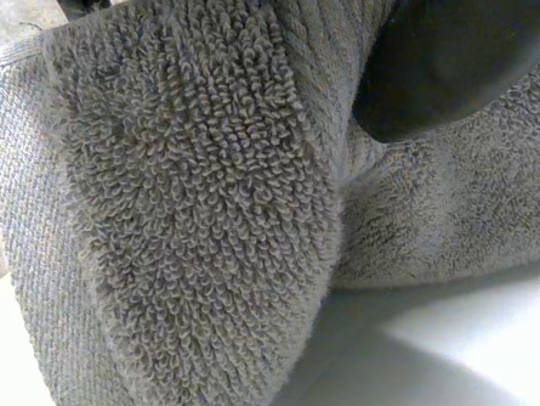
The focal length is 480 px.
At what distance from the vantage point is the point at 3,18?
0.588 m

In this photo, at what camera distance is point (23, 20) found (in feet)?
1.963

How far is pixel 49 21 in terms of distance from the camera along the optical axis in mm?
613

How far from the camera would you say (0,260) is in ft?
2.018

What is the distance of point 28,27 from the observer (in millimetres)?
602
